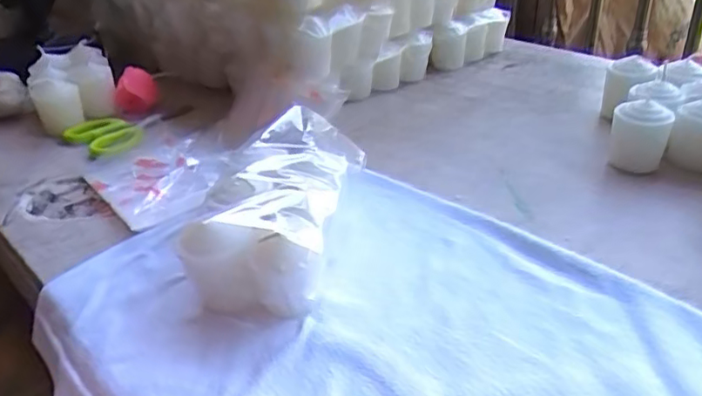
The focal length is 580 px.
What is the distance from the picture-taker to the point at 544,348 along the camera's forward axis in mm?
274

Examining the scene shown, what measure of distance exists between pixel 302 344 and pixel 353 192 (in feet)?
0.493

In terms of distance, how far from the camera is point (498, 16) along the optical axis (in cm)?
65.3

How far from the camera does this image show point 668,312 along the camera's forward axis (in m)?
0.283

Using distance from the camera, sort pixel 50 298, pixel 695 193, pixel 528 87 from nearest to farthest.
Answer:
pixel 50 298 → pixel 695 193 → pixel 528 87

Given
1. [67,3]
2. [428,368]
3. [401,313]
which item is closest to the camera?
[428,368]

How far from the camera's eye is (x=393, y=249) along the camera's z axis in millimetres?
344

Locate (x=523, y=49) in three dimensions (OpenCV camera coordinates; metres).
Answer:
(0.194, -0.167, 0.657)

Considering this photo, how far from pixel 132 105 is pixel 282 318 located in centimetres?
37.1

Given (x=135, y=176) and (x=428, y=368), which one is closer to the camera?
(x=428, y=368)

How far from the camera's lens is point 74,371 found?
30.1 cm

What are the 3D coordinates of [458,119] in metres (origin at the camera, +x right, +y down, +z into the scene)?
(0.096, -0.070, 0.519)

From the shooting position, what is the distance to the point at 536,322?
0.944ft

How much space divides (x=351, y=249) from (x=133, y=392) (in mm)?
141

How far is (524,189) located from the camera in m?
0.398

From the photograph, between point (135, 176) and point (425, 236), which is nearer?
point (425, 236)

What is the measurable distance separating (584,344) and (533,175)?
6.39 inches

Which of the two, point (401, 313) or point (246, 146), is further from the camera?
point (246, 146)

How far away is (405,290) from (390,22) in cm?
32.2

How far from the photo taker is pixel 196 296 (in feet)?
1.047

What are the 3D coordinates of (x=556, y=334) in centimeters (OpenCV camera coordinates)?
(9.9, 6.5, 28.1)

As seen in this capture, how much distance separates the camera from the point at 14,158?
0.506 m

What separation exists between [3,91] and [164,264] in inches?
14.30
